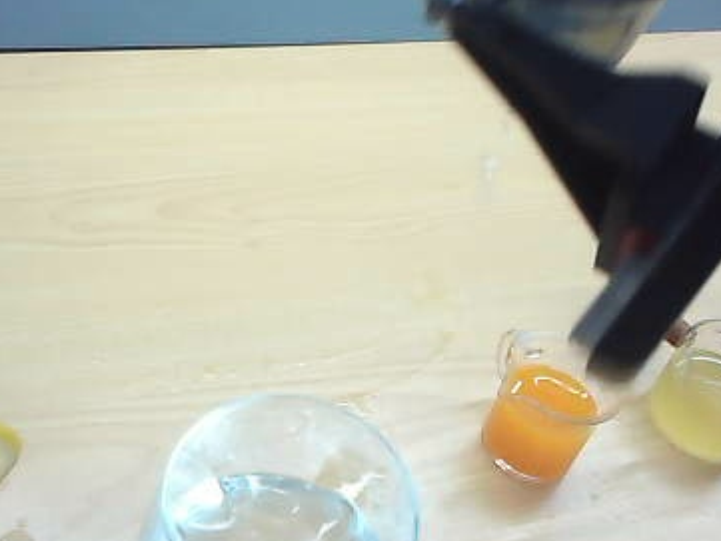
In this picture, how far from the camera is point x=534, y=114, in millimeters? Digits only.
231

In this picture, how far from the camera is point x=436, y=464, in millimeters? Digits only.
486

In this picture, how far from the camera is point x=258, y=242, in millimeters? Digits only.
583

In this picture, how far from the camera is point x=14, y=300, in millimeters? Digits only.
510

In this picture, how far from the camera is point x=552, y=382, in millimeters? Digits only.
489

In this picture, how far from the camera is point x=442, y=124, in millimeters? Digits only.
720

